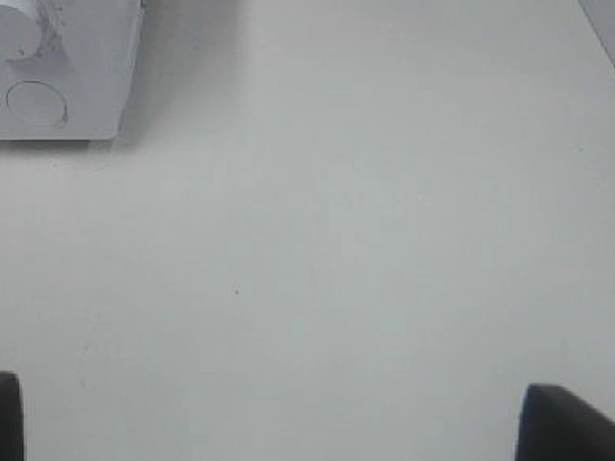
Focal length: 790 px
the camera and the surface at (7, 404) less than 20 centimeters apart?
(1) Yes
(2) No
Answer: (1) Yes
What's the range from the camera to the surface at (307, 67)?
(1) 89.0 centimeters
(2) 200.6 centimeters
(3) 59.3 centimeters
(4) 133.6 centimeters
Answer: (3) 59.3 centimeters
Measured from the camera, is the surface at (185, 274) farther than the surface at (151, 70)?
(1) No
(2) Yes
Answer: (1) No
What's the depth to the surface at (595, 51)?
(1) 30.1 centimeters
(2) 61.3 centimeters
Answer: (2) 61.3 centimeters
What is the distance between the camera and the surface at (69, 51)?
(1) 78.3 centimeters
(2) 27.1 centimeters
(3) 46.0 centimeters
Answer: (3) 46.0 centimeters
What's the range from the camera to the surface at (34, 188)?
(1) 33.1 centimeters
(2) 49.5 centimeters
(3) 22.2 centimeters
Answer: (2) 49.5 centimeters
